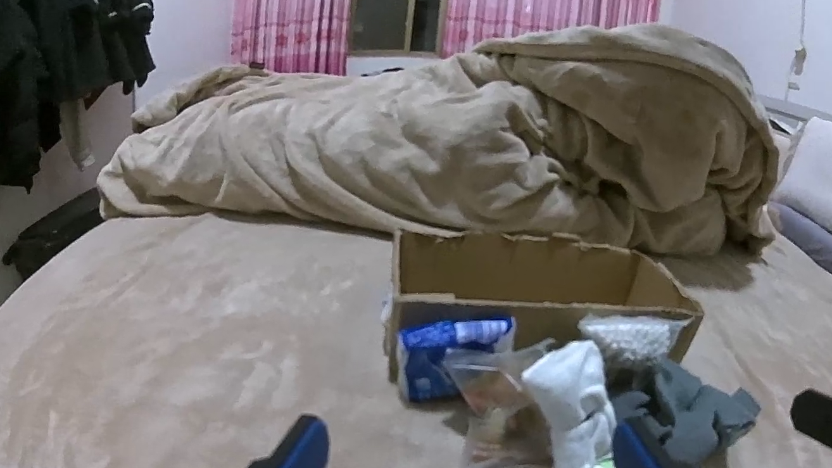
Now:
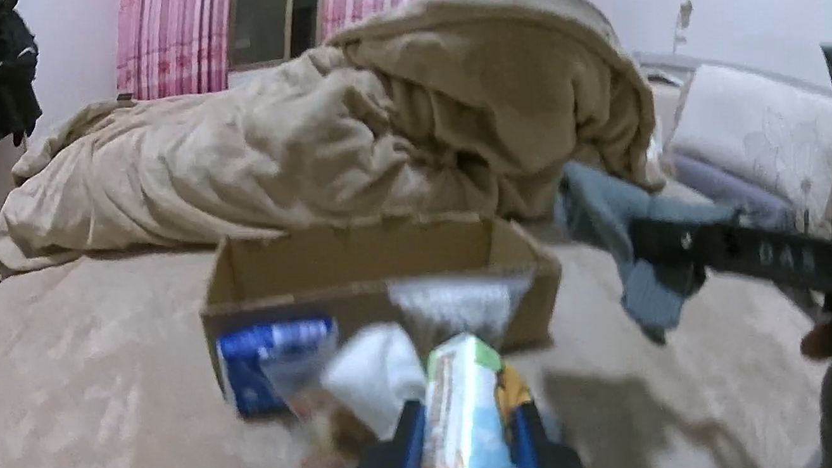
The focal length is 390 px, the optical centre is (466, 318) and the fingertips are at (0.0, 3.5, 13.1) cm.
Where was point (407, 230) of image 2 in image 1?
[568, 251]
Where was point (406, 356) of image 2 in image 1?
[597, 372]
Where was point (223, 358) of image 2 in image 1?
[402, 345]
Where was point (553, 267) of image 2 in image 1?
[698, 312]
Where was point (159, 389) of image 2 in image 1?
[316, 361]
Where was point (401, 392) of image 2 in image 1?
[585, 402]
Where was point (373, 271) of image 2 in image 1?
[530, 285]
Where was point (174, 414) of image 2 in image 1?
[337, 389]
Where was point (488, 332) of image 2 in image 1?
[650, 363]
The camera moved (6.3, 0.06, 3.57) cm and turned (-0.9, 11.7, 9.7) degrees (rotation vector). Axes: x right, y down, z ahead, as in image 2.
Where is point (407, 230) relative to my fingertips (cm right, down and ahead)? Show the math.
Match in image 1: (568, 251)
Lens distortion: too large to triangulate
Depth ≈ 34.0 cm
Right of the camera ≈ -5.3 cm
Down from the camera ≈ -7.9 cm
Offset = (right, down, depth) - fingertips = (-5.3, -7.9, 34.0) - (0.0, 3.5, 13.1) = (-5.3, -11.4, 20.9) cm
Would closing now pinch that exact spot? no
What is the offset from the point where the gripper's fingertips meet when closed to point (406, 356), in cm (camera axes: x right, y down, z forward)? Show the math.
Match in image 1: (597, 372)
Lens distortion: too large to triangulate
Depth ≈ 18.3 cm
Right of the camera = (x - centre x) * depth / focal length = (406 - 466) * 18.3 / 390 = -2.8 cm
Down from the camera = (y - centre y) * depth / focal length = (356 - 318) * 18.3 / 390 = 1.8 cm
Offset = (right, down, depth) - fingertips = (-2.8, 1.8, 18.3) - (0.0, 3.5, 13.1) = (-2.8, -1.7, 5.2) cm
Would closing now pinch that exact spot? no
